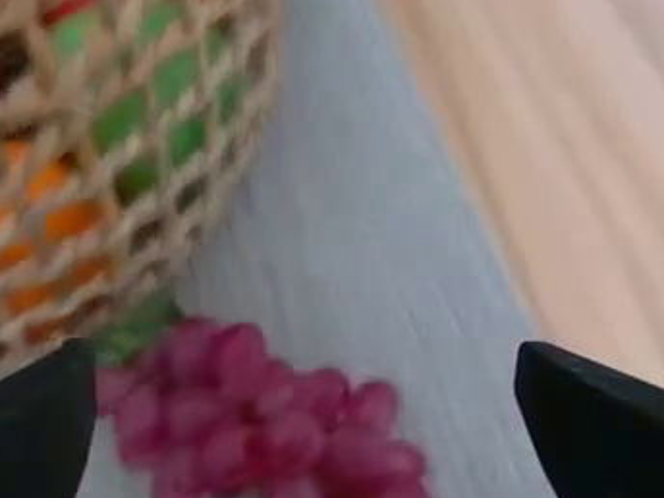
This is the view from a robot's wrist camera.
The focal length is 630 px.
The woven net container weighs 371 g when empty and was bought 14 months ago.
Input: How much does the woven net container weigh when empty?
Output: The woven net container weighs 371 g when empty.
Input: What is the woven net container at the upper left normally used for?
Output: Holding or carrying things
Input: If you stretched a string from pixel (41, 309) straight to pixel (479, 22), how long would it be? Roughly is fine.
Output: Roughly 246 millimetres
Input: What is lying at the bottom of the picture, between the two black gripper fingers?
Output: It is a bunch of purplish-red grapes.
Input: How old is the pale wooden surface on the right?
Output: I can't tell how old the wooden surface is from the photo.
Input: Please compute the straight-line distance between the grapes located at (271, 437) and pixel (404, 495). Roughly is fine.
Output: Roughly 44 millimetres
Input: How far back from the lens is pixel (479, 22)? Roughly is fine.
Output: Roughly 320 millimetres
